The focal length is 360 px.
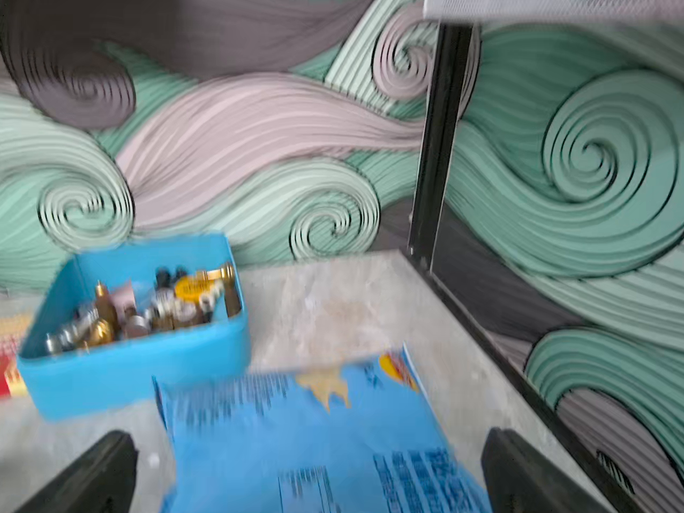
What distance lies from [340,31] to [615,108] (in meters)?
0.30

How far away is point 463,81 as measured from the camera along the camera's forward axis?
0.49m

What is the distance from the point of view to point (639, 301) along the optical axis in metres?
0.33

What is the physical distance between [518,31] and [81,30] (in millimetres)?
477

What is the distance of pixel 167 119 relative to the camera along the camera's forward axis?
433 mm

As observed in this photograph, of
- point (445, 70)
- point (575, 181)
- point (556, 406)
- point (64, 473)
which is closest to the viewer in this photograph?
point (64, 473)

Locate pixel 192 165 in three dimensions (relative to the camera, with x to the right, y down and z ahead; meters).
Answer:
(-0.205, -0.117, 0.467)

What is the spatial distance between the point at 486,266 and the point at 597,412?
0.18 meters

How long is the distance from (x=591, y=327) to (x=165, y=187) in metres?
0.51

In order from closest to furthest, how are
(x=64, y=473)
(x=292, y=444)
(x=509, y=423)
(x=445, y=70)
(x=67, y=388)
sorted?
(x=64, y=473)
(x=292, y=444)
(x=67, y=388)
(x=509, y=423)
(x=445, y=70)

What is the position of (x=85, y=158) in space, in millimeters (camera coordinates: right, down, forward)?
(-326, -116, 420)

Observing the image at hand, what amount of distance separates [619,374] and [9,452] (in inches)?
19.89

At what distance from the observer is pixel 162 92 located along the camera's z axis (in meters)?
0.42

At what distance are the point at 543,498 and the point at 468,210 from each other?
0.46 metres

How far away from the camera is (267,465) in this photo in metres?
0.20

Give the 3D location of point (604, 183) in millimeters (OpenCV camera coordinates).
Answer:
(225, -60, 338)

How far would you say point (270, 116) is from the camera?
474mm

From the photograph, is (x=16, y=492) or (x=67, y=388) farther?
(x=67, y=388)

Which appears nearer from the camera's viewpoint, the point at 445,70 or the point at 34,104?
the point at 34,104

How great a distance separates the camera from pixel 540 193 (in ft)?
1.32

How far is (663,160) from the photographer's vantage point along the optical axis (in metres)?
0.29

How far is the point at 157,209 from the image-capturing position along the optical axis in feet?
1.56
